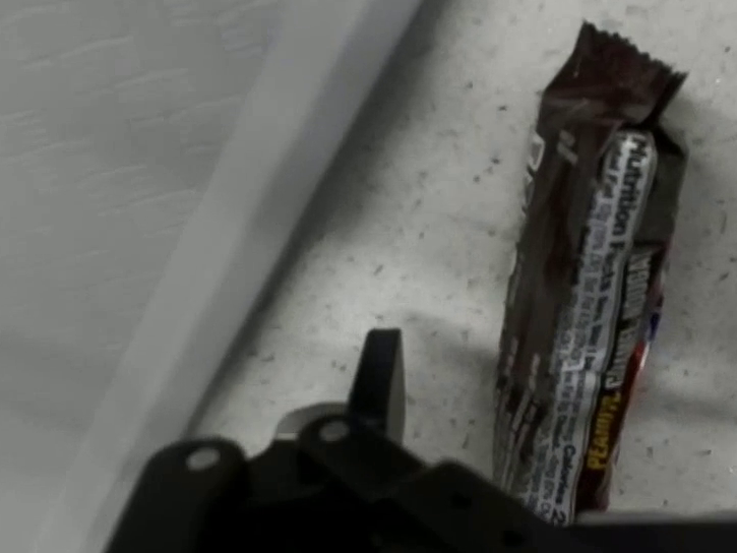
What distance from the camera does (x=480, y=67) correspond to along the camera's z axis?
15.2 centimetres

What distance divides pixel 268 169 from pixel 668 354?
0.356 ft

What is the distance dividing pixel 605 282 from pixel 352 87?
0.203 ft

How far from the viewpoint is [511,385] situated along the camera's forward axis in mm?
170

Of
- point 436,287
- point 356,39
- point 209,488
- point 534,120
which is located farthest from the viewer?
point 436,287

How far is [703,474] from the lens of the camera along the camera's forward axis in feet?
0.651

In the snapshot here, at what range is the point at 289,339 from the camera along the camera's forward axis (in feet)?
0.612

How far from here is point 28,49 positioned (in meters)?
0.155

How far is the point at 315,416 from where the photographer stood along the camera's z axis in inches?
4.91

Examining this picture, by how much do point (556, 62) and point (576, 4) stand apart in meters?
0.012

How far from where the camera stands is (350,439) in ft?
0.366

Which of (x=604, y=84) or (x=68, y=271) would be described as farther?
(x=68, y=271)

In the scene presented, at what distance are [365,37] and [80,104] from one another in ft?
0.206

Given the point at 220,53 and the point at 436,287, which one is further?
the point at 436,287

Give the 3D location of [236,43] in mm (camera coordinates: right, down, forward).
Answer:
(-26, -46, 151)

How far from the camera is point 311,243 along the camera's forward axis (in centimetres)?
17.4

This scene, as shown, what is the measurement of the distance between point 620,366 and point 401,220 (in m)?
0.059

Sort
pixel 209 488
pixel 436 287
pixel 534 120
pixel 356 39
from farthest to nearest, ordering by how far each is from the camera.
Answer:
pixel 436 287 → pixel 534 120 → pixel 356 39 → pixel 209 488

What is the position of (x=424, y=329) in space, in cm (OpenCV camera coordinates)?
(1.4, 1.3, 18.2)

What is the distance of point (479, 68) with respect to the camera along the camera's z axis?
15.2 centimetres

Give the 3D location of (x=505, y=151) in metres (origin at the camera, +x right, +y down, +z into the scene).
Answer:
(0.030, -0.027, 0.160)

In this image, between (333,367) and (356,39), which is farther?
(333,367)
